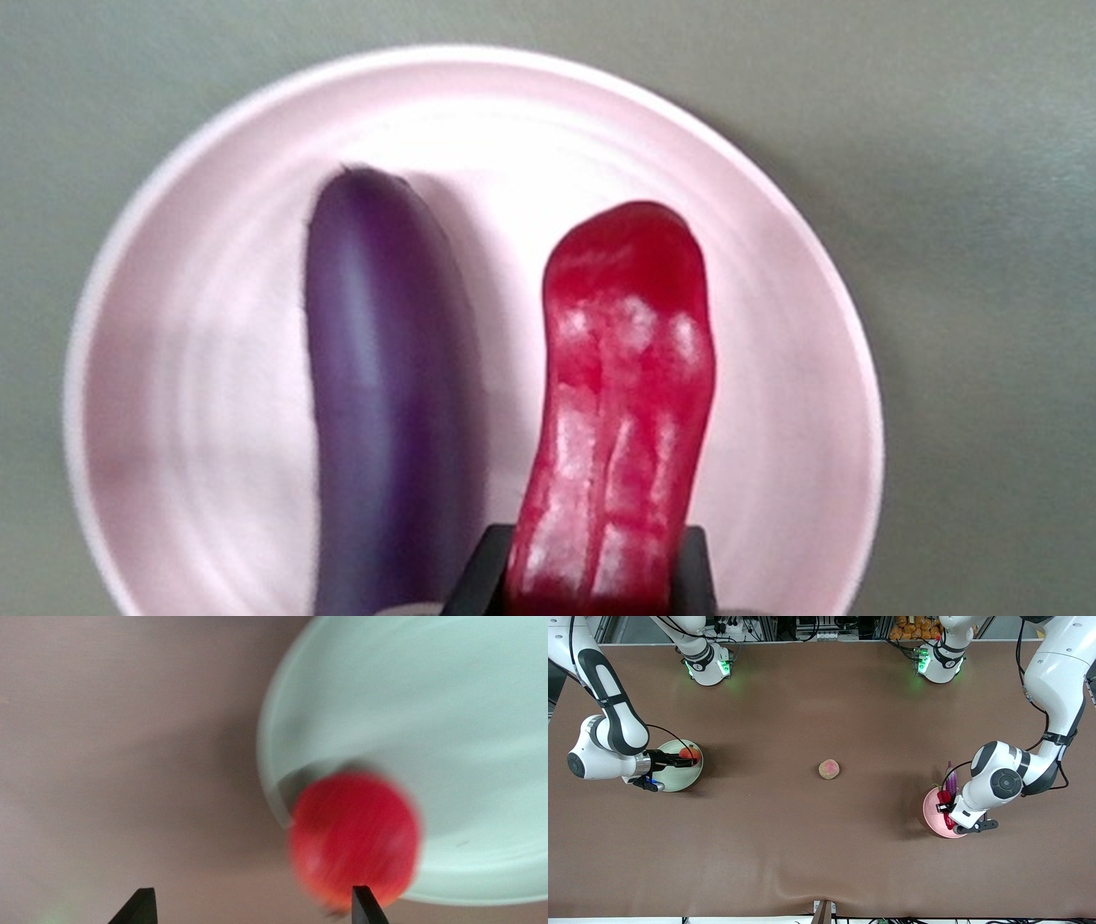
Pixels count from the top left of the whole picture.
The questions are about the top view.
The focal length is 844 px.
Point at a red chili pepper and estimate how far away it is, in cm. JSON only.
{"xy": [617, 410], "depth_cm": 12.6}
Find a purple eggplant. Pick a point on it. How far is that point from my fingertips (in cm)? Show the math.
Where the fingertips would meet: pixel (592, 606), depth ≈ 16.4 cm
Purple eggplant: pixel (387, 410), depth ≈ 17.9 cm
Ahead = object depth - fingertip depth = 17.9 - 16.4 = 1.5 cm
Right of the fingertips ≈ -4.5 cm
Down from the fingertips ≈ -3.6 cm
Distance = √(ahead² + right² + down²) = √(1.5² + (-4.5)² + (-3.6)²) = 6.0 cm
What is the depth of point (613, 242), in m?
0.13
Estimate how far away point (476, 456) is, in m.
0.19
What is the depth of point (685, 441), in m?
0.13
